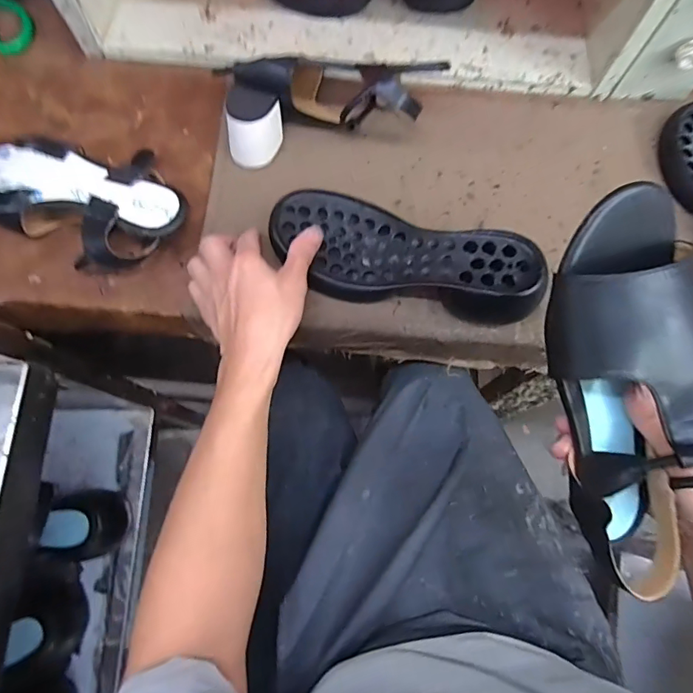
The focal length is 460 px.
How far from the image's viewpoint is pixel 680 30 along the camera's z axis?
41.5cm

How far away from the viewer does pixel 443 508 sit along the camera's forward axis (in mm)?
449

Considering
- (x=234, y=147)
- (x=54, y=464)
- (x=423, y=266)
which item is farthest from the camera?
(x=54, y=464)

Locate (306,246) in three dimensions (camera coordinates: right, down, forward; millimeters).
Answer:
(-34, -88, 394)

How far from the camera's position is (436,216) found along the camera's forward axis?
0.457 m

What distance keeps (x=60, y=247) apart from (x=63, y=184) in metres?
0.062

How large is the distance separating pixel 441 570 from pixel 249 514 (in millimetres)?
212

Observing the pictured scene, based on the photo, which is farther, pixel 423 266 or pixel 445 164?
pixel 445 164

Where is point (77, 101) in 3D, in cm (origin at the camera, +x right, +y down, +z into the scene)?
(-29.2, -26.7, 48.4)

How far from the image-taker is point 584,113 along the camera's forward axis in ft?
1.620

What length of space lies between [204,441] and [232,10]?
0.493m

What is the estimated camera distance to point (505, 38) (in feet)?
1.681

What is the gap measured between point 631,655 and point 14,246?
108.2 cm

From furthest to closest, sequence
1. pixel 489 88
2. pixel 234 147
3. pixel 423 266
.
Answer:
pixel 489 88
pixel 234 147
pixel 423 266

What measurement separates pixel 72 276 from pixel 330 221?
249 millimetres

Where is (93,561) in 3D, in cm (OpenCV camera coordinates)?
(-31.8, 26.9, 60.3)

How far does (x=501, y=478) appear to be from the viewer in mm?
459

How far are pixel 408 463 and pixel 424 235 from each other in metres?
0.225

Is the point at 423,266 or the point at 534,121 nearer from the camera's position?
the point at 423,266

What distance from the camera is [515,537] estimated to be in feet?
1.480

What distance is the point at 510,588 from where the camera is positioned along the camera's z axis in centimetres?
43.9

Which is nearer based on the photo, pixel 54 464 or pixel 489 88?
pixel 489 88

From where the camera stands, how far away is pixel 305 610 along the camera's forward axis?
0.423 meters
